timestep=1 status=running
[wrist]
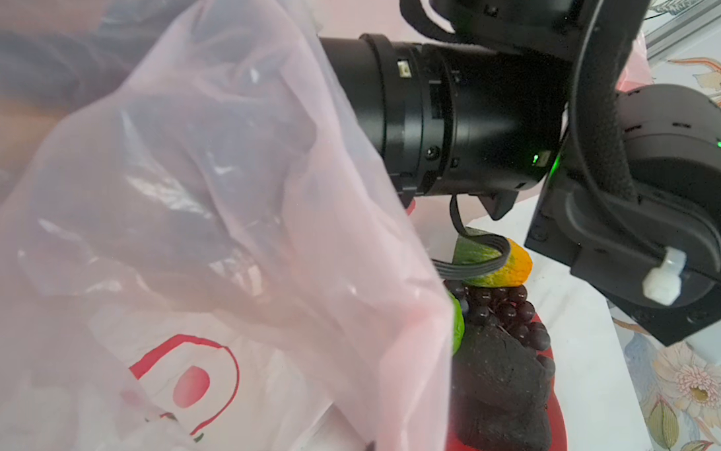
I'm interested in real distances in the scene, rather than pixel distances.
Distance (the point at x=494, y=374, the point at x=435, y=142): 241 mm
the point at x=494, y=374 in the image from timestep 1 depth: 330 mm
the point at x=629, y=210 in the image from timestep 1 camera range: 131 mm
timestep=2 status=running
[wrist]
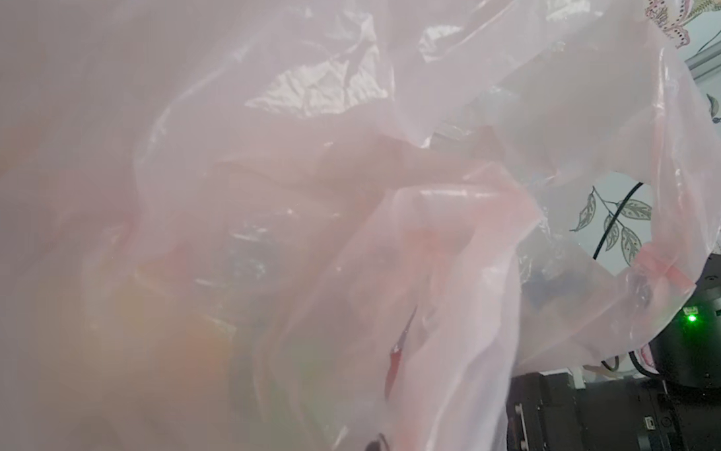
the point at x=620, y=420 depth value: 271 mm
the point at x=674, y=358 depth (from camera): 251 mm
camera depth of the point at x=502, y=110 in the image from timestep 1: 143 mm
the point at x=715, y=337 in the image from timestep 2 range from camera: 233 mm
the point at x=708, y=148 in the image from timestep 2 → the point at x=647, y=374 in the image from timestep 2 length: 141 mm
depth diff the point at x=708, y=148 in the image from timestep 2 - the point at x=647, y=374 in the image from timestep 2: -54 mm
